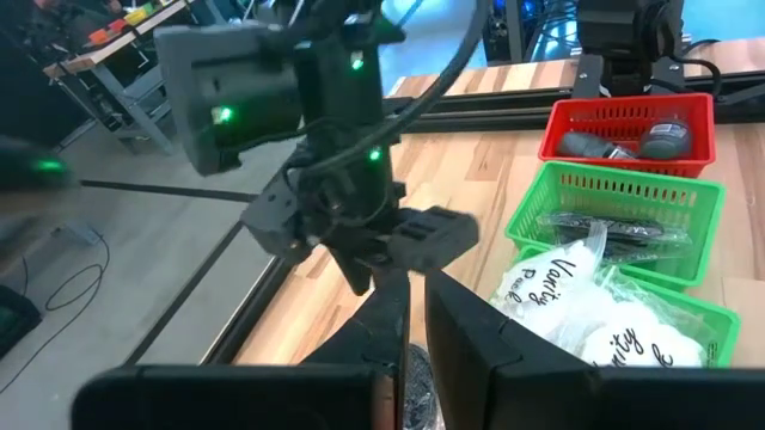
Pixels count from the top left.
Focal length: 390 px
The approach-axis offset between the TCP and the green bin at [593, 190] is 28 cm.
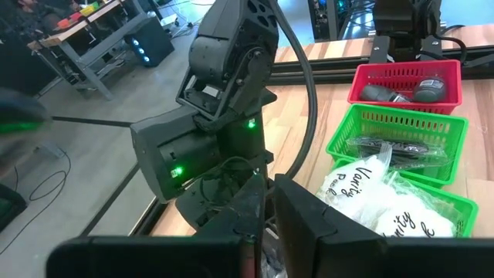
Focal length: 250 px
The approach-axis offset between the TCP and the green bin at [398, 123] is 27 cm.
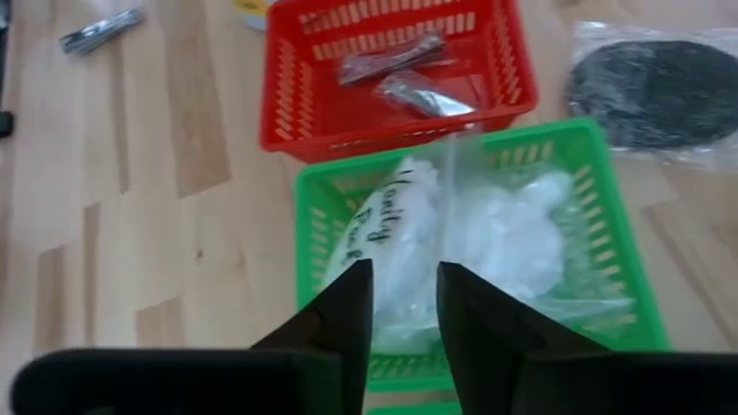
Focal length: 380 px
The approach-axis offset between the TCP and the dark grey round disc at [654, 88] is 14 cm.
